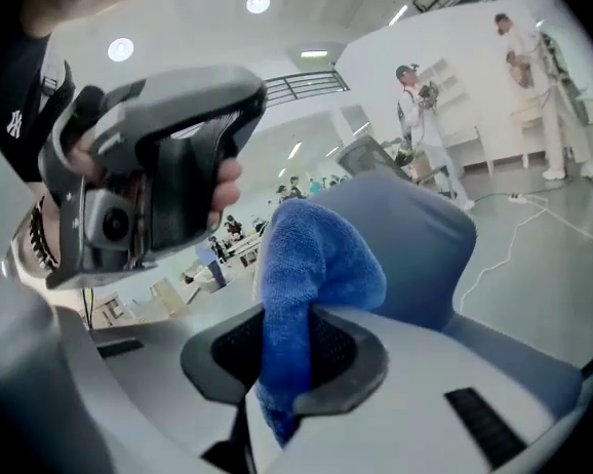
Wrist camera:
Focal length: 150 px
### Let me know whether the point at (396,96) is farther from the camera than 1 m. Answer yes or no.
Yes.

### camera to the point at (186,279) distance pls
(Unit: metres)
4.20 m.

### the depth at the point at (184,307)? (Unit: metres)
3.14 m.

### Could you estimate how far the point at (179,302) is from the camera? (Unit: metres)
3.10 m.

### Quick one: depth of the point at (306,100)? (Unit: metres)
2.75 m.

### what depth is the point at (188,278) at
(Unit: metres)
4.24 m.

